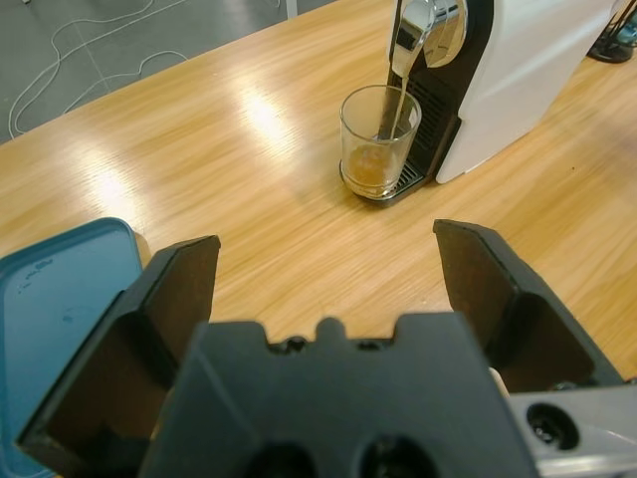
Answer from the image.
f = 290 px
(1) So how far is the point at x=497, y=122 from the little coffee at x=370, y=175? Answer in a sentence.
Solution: I'd say 14.3 centimetres.
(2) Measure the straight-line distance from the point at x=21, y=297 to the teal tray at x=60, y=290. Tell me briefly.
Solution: About 4.4 centimetres apart.
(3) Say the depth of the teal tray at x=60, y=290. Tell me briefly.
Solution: About 31.2 centimetres.
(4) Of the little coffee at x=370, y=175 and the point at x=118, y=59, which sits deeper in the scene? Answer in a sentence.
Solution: The point at x=118, y=59 is more distant.
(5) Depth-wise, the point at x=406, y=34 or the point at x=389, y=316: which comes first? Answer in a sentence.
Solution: The point at x=406, y=34 is closer.
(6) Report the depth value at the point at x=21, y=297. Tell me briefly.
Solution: Looks like 30.9 centimetres.
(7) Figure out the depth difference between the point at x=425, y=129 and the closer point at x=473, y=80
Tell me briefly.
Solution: Close to 7.1 centimetres.
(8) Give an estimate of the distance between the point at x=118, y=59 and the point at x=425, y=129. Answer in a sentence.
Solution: It comes to 214.7 centimetres.
